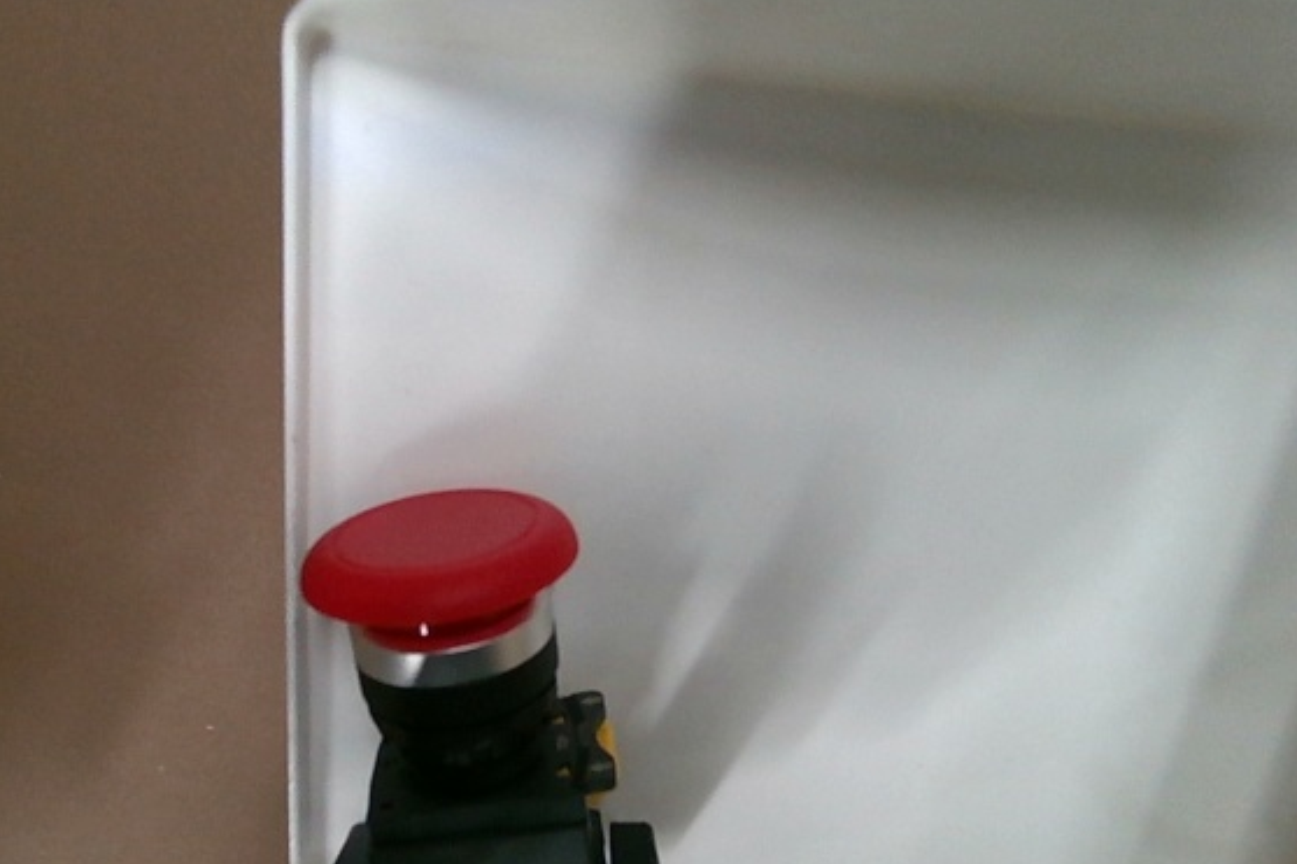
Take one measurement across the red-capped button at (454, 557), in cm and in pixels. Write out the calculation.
Actual size: about 4.5 cm
Edges: (300, 575), (575, 544)
Size in pixels = sqrt((575 - 300)^2 + (575 - 544)^2) = 277 px
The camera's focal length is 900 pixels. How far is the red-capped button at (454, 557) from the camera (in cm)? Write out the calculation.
Depth = focal length * actual size / size in pixels = 900 * 4.5 / 277 = 14.6 cm
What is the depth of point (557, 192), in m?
0.219
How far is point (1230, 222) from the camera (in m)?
0.206
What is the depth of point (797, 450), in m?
0.219
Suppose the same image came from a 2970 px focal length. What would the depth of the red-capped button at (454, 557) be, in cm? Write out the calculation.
Depth = focal length * actual size / size in pixels = 2970 * 4.5 / 277 = 48.2 cm
